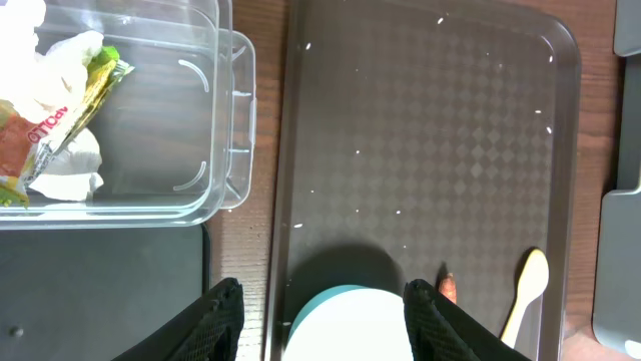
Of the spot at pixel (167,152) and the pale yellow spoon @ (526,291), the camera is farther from the pale yellow spoon @ (526,291).
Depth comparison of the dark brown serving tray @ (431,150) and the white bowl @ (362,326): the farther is the dark brown serving tray.
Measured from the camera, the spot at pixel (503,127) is 32.7 cm away.
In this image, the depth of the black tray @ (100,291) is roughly 24.3 cm.
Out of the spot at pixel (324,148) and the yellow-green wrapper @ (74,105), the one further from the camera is the spot at pixel (324,148).
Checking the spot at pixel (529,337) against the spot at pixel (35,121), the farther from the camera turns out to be the spot at pixel (529,337).
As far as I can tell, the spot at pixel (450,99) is 31.2 cm from the camera.
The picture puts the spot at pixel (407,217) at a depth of 30.2 cm.
